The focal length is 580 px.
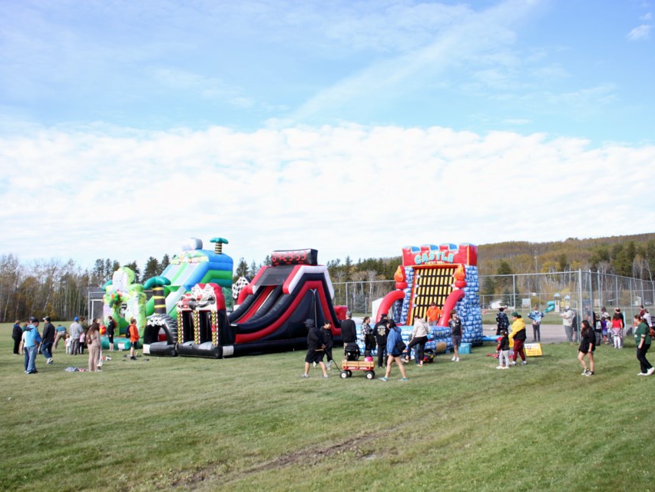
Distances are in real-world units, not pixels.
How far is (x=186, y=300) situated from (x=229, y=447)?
11.0 m

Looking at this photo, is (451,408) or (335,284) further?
(335,284)

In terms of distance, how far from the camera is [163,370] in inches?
576

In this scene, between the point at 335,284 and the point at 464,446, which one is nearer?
the point at 464,446

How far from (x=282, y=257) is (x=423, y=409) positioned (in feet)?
42.2

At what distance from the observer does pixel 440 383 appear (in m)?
11.4

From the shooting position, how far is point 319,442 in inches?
285

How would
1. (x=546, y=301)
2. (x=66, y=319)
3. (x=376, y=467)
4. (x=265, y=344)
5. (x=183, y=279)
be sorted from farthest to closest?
(x=66, y=319) > (x=546, y=301) > (x=183, y=279) > (x=265, y=344) > (x=376, y=467)

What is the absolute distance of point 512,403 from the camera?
9.11 m

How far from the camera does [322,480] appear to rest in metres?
5.79

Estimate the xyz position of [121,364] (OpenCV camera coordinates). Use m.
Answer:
(-5.70, 3.27, 16.25)

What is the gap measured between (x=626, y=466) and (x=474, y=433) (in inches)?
81.7

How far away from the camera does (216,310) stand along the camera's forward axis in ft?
56.1

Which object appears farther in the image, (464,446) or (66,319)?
(66,319)

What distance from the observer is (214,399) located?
33.3 feet

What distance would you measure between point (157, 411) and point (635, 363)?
36.3 ft

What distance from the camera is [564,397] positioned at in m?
9.39

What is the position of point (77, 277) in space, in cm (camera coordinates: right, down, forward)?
(-3029, 378, 7110)

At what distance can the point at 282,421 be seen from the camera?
8345mm

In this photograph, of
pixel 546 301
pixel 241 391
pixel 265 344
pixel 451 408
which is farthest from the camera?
pixel 546 301

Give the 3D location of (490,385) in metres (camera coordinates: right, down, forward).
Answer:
(3.13, 2.68, 11.09)

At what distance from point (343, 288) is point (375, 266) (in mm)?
19924

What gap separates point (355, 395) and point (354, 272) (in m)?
46.5
